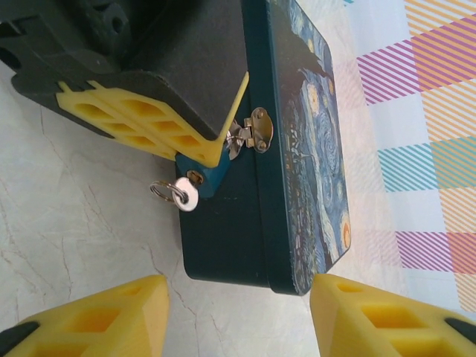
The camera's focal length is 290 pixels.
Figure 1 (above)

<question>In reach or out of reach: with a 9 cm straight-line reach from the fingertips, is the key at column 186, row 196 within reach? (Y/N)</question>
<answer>Y</answer>
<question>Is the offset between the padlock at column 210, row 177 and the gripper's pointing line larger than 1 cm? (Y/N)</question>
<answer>Y</answer>
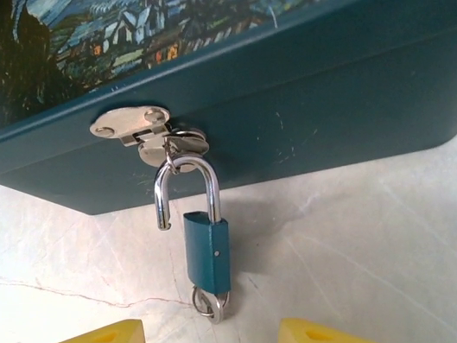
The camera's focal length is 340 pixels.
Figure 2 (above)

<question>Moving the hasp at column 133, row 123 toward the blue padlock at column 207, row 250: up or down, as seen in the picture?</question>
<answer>down</answer>
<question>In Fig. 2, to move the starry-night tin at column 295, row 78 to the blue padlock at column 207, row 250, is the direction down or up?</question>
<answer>down</answer>
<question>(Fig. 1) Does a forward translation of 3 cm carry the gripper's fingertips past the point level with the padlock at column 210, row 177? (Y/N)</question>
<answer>N</answer>
